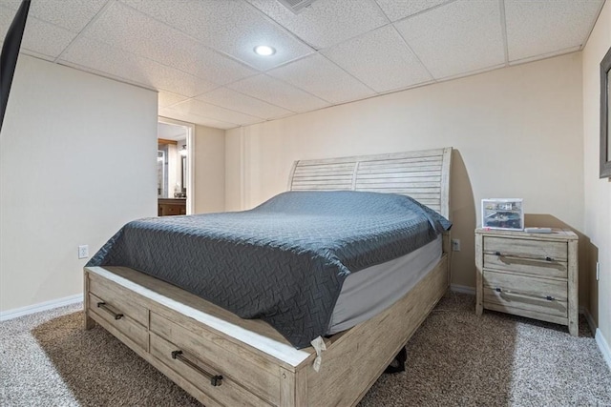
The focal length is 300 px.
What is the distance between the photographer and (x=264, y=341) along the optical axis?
1.08 meters

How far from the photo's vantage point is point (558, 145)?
2406 millimetres

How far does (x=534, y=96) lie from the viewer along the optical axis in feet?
8.21

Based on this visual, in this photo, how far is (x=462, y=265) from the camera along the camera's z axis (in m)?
2.84

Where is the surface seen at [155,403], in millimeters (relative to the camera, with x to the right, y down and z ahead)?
(-672, 896, 1360)

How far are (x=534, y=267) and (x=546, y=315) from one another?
1.06ft

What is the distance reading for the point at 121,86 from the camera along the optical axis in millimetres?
2986

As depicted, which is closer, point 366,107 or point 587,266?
point 587,266

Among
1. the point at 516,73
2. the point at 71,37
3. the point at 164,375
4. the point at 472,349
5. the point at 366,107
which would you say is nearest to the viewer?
the point at 164,375

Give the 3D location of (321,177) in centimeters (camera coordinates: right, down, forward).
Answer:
(19, -30, 359)

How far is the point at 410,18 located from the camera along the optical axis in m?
1.91

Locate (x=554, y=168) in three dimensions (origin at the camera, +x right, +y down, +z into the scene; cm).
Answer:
(198, -28, 243)

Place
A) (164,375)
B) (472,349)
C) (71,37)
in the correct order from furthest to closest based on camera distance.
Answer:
(71,37) → (472,349) → (164,375)

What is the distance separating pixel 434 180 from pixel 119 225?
3.06 metres

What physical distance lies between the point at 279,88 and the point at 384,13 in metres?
1.45

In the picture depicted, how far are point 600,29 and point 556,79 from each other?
24.2 inches

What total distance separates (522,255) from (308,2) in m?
2.17

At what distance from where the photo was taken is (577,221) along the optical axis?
2.35 metres

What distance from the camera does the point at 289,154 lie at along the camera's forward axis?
163 inches

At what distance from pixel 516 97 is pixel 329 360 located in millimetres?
2688

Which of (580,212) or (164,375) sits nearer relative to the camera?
(164,375)

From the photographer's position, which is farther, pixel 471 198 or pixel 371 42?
pixel 471 198

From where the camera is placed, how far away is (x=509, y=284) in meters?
2.19
